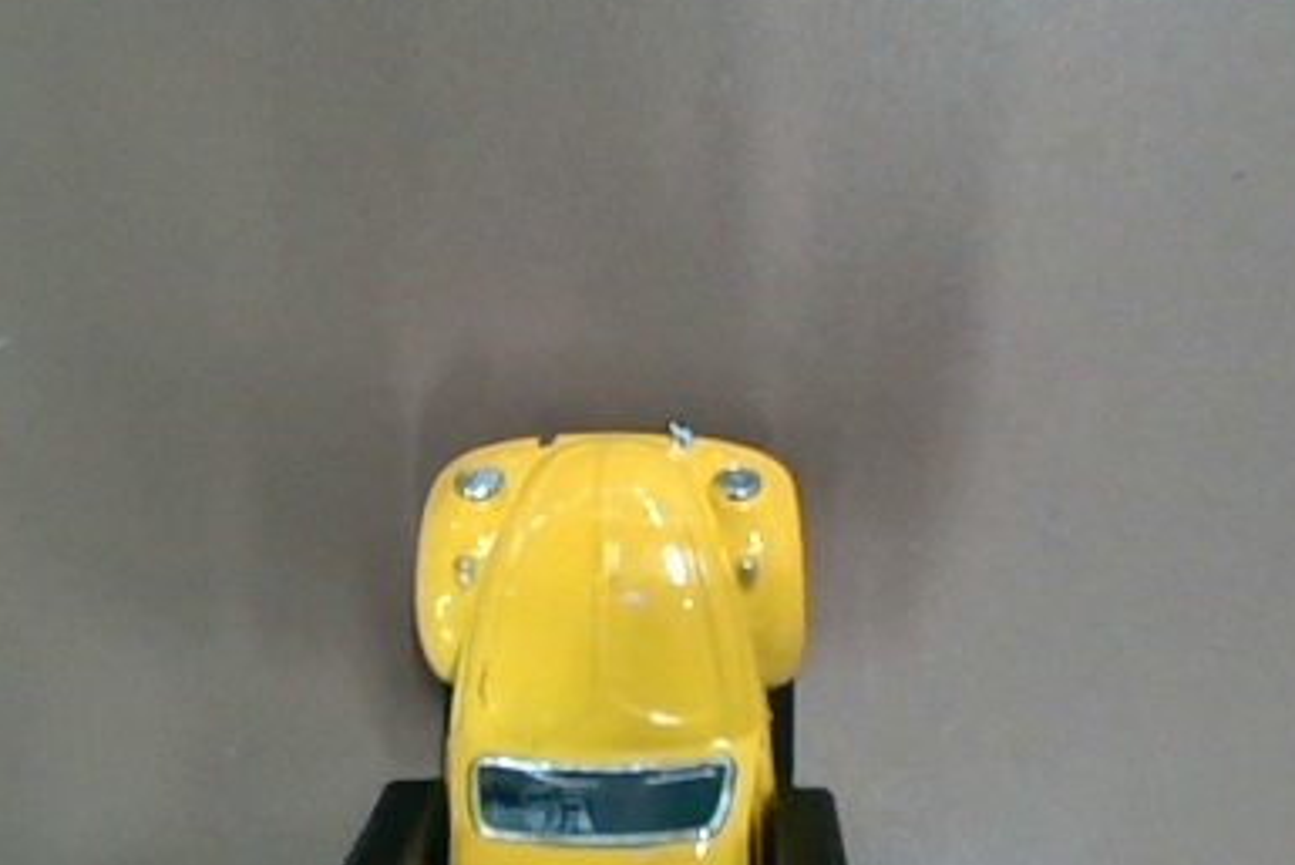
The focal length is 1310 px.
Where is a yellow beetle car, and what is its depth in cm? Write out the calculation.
Pixel: (600, 789)
Edge pixels: (452, 807), (765, 807)
Size in the image = 765 - 452 = 313 px
True size ≈ 3.6 cm
Depth = focal length × true size / size in the image = 1310 × 3.6 / 313 = 15.1 cm
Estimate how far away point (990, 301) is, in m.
0.169
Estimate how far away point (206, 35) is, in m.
0.166
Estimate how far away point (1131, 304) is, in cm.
16.9
